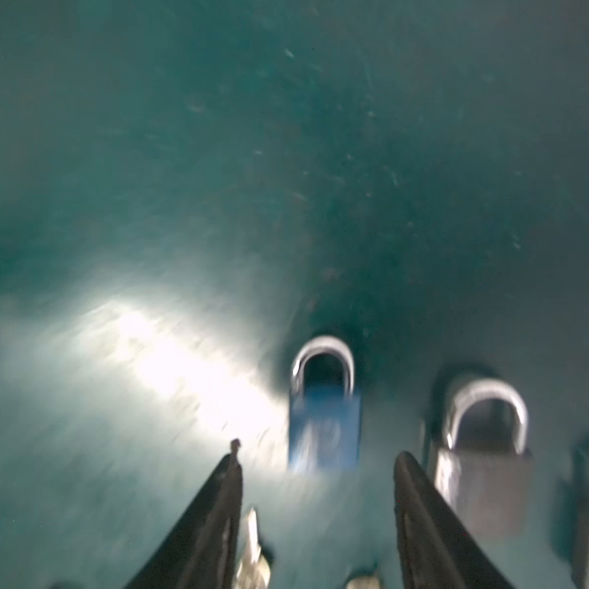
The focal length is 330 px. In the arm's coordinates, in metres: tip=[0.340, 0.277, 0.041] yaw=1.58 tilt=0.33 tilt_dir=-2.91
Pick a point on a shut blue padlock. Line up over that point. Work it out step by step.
Shut blue padlock: pixel (323, 428)
Spot straight below the gripper: (318, 436)
Gap right in the picture: about 0.002 m
Gap up in the picture: about 0.003 m
Picture right, in the arm's axes = (cos(yaw), sin(yaw)) = (cos(1.58), sin(1.58)) = (-0.009, 1.000)
Picture up, in the arm's axes = (-sin(yaw), cos(yaw)) = (-1.000, -0.009)
Move = gap right * picture right + gap up * picture up = 0.002 * (-0.009, 1.000) + 0.003 * (-1.000, -0.009) = (-0.003, 0.002) m
New position = tip + move = (0.340, 0.277) + (-0.003, 0.002) = (0.337, 0.279) m
Length of the move = sqrt((-0.003)^2 + 0.002^2) = 0.004 m
Already lined up (within 0.02 m)? 0.004 < 0.02, so yes
